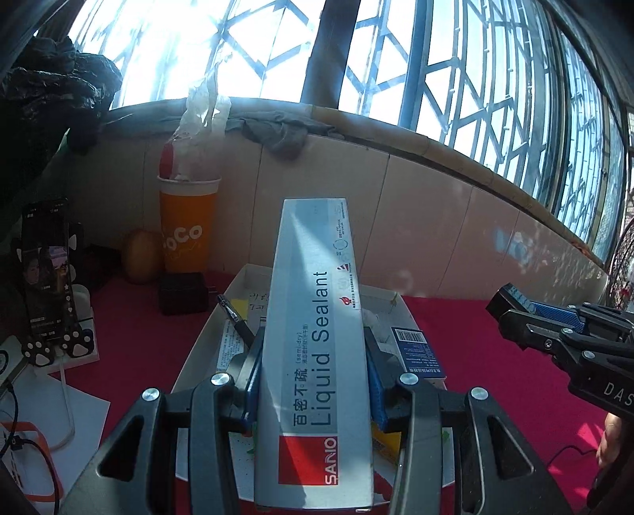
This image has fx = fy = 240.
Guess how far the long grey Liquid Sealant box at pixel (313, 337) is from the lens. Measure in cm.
That's 9.8 centimetres.
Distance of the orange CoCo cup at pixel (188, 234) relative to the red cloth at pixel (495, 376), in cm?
Looks like 49.0 centimetres.
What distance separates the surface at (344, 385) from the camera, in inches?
I'd estimate 3.3 inches.
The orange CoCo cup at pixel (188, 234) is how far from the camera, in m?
The depth is 0.277 metres.
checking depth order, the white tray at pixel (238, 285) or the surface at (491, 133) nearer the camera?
The white tray at pixel (238, 285) is closest.
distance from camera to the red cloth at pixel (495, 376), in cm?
Approximately 27.4 centimetres.
